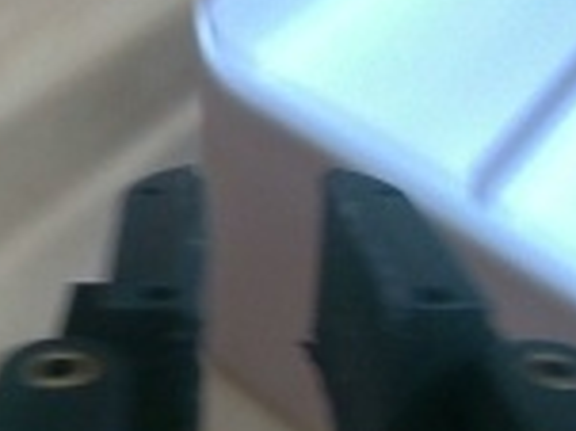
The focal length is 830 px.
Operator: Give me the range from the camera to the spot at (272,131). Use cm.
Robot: 18.9 centimeters.
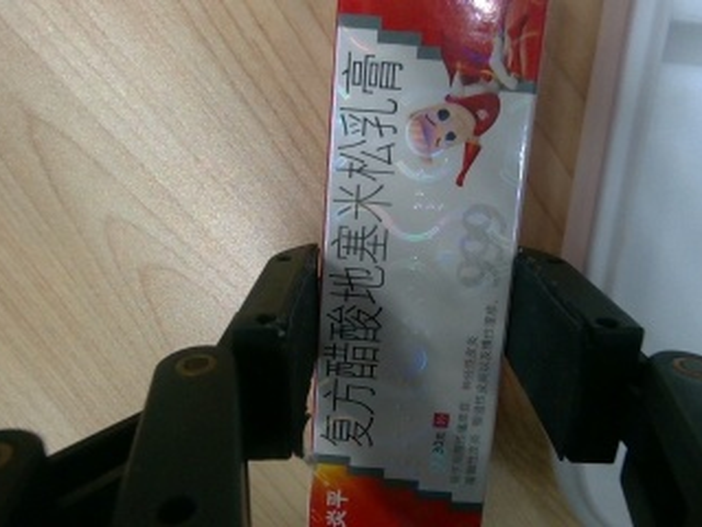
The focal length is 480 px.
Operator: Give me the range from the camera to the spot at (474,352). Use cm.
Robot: 8.9 centimeters.
